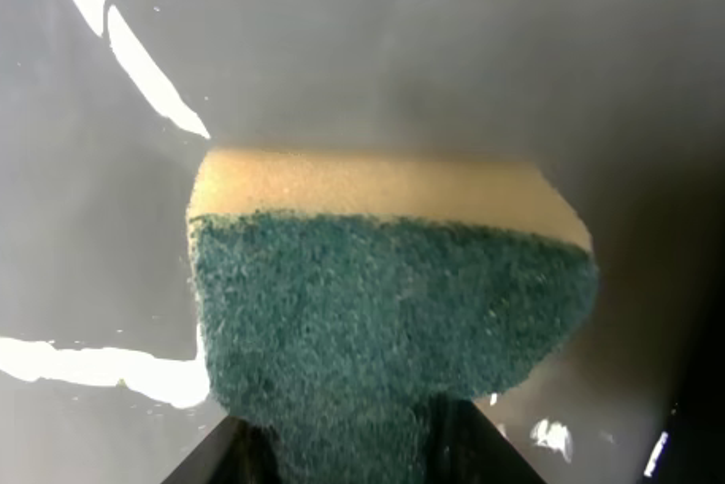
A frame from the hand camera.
<question>distance from camera to the sponge? Reply in plain English.</question>
<answer>The depth of the sponge is 7.2 centimetres.</answer>
<question>Looking at the image, how far left or right of the fingertips is the sponge? Reply in plain English.</question>
<answer>The side offset from the fingertips to the sponge works out to 0.6 centimetres to the right.</answer>
<question>Work out whether, in its camera frame, the gripper shifts up or down to point straight at the sponge. Reply in plain English.</question>
<answer>In the gripper's camera frame, the direction toward the sponge is up.</answer>
